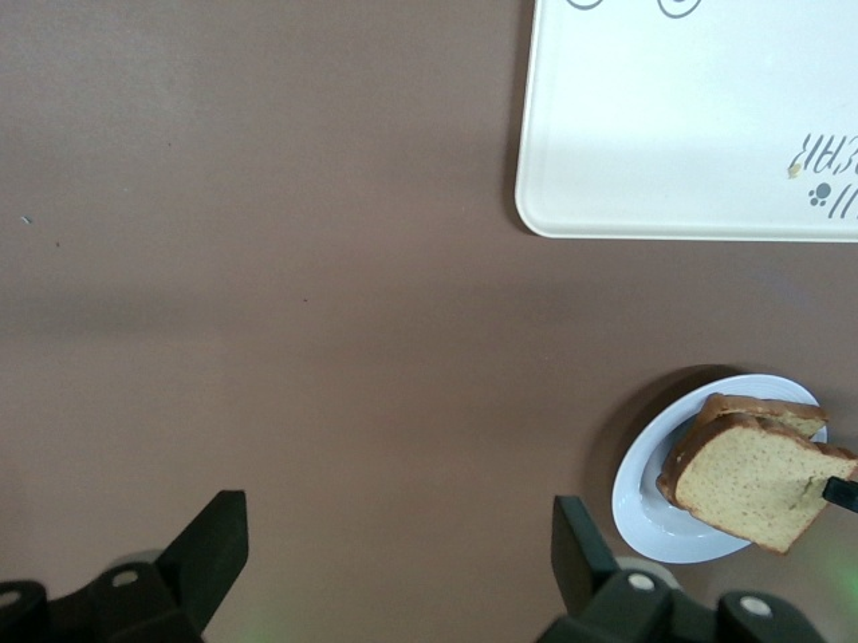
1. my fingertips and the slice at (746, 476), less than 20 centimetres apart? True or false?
false
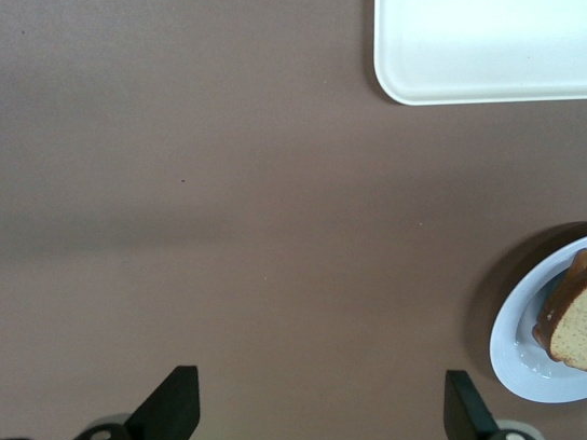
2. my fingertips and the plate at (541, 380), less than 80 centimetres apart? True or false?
true
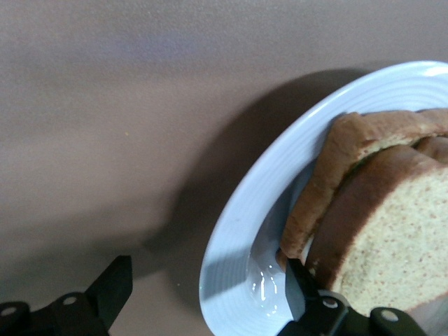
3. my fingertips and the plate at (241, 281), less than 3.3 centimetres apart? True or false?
true
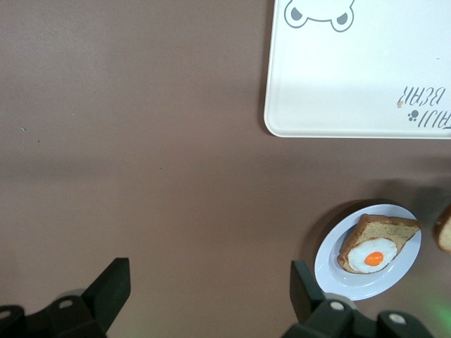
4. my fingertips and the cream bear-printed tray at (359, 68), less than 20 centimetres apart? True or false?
false
